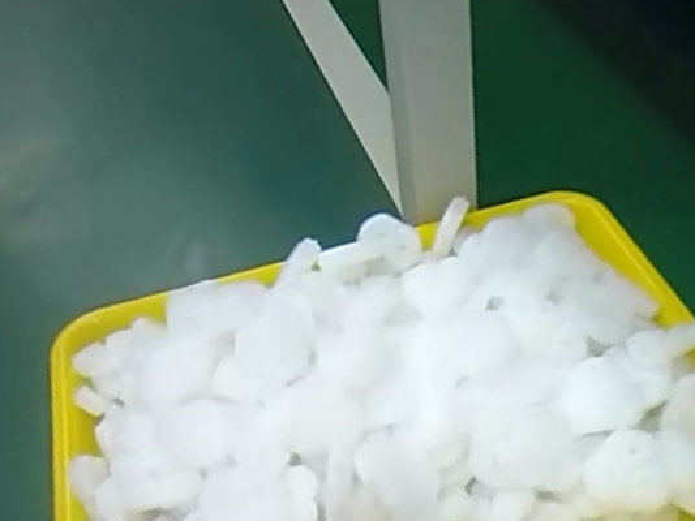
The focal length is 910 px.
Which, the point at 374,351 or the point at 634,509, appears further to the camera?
the point at 374,351

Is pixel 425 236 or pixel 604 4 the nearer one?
pixel 425 236

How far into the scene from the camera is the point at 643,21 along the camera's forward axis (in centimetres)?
95.4

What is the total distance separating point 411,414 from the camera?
413mm

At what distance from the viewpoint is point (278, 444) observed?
0.412 m

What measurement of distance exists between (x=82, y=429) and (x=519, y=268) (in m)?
0.237

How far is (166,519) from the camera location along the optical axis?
0.424 m

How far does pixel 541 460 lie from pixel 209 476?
148mm

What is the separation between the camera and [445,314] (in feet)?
1.473

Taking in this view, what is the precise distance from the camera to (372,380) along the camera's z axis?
422 mm

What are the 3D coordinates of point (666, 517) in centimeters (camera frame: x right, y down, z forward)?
(14.0, 11.3, 38.7)

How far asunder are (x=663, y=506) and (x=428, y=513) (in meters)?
0.103

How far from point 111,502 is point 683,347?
284mm

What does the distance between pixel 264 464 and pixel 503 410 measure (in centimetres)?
11.2

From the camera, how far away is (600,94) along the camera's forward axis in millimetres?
1026

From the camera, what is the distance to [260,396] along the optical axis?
427mm

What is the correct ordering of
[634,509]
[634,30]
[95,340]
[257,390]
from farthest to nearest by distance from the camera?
[634,30] > [95,340] > [257,390] > [634,509]

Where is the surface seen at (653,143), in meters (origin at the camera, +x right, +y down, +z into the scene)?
(0.334, -0.126, 0.971)

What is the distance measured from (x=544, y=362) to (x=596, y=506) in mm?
73

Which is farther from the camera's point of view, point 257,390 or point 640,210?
point 640,210

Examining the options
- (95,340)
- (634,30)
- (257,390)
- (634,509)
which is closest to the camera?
(634,509)

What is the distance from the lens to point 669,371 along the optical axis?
424 mm

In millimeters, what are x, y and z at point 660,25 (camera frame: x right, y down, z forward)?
(324, -242, 926)
